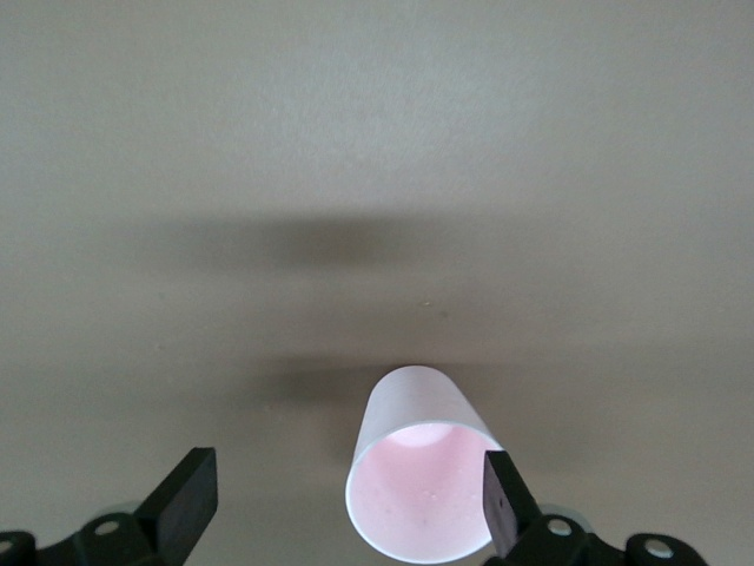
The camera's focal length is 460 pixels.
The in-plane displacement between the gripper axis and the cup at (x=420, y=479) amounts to three centimetres to the right and five centimetres down.
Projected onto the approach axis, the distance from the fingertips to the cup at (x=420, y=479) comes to nine centimetres.
